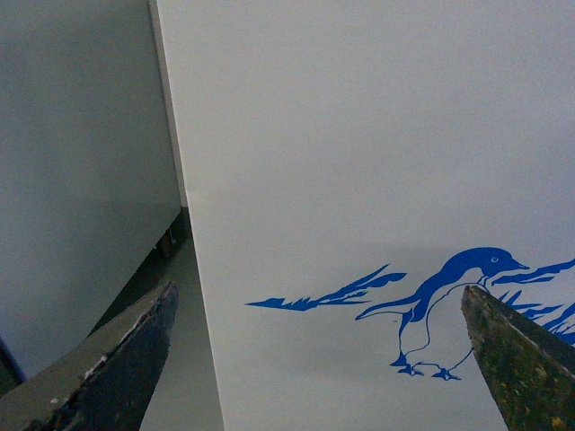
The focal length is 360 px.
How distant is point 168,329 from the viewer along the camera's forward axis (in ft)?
0.311

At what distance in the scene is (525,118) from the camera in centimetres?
18.0

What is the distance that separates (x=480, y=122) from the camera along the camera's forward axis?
18.4 cm

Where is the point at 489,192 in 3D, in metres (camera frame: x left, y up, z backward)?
(-0.116, 0.016, -0.204)

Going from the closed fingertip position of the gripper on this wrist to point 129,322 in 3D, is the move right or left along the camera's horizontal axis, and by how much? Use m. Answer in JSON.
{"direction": "left", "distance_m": 0.044}

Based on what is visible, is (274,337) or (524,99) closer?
(524,99)

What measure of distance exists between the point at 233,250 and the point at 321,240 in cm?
6.4

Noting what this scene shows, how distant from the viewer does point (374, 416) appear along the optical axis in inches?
12.96

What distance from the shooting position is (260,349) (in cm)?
30.9

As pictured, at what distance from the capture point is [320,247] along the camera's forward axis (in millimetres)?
241

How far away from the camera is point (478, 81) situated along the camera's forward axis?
175 millimetres

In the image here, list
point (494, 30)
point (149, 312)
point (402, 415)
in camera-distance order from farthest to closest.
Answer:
point (402, 415), point (494, 30), point (149, 312)

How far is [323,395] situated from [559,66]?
295mm

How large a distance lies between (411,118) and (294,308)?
6.36 inches

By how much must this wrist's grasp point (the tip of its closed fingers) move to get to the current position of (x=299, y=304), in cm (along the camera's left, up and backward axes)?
(-0.1, -4.3, -17.1)

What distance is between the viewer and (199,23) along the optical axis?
0.176 meters

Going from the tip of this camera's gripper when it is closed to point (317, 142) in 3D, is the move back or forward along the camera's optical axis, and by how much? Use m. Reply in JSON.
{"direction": "forward", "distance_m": 0.099}

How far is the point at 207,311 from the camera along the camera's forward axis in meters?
0.296

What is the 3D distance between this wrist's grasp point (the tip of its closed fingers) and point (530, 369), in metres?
0.051

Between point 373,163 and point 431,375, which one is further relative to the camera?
point 431,375

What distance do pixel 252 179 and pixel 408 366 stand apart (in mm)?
200

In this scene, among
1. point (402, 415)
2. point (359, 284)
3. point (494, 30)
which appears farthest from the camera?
point (402, 415)

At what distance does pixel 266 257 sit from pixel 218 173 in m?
0.069

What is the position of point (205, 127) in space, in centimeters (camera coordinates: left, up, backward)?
(4.7, 5.3, -20.6)

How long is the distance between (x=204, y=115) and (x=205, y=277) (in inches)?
5.03

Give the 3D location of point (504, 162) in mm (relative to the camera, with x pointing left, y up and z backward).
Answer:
(-118, 31, -194)

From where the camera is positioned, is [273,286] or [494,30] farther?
[273,286]
